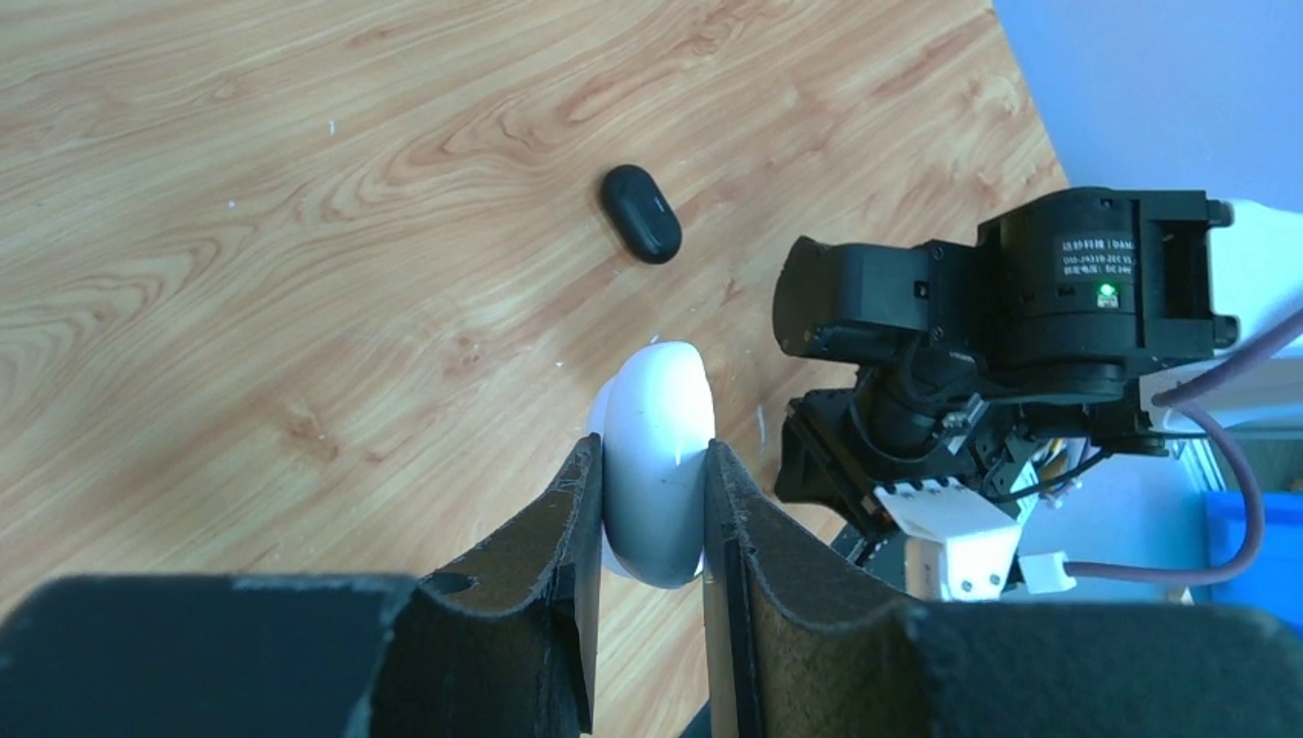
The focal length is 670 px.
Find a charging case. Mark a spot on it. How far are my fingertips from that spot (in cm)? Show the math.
Where the fingertips would meet: at (657, 453), depth ≈ 14.9 cm
Charging case: at (658, 412), depth ≈ 13.4 cm
Ahead = object depth - fingertip depth = 13.4 - 14.9 = -1.5 cm
Right of the fingertips ≈ 0.0 cm
Down from the fingertips ≈ -1.0 cm
Total distance = √(ahead² + right² + down²) = √((-1.5)² + 0.0² + (-1.0)²) = 1.8 cm
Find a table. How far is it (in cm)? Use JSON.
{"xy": [232, 231], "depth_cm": 31.7}
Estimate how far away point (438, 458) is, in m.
0.360
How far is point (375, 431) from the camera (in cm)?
34.3
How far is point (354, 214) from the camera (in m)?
0.347
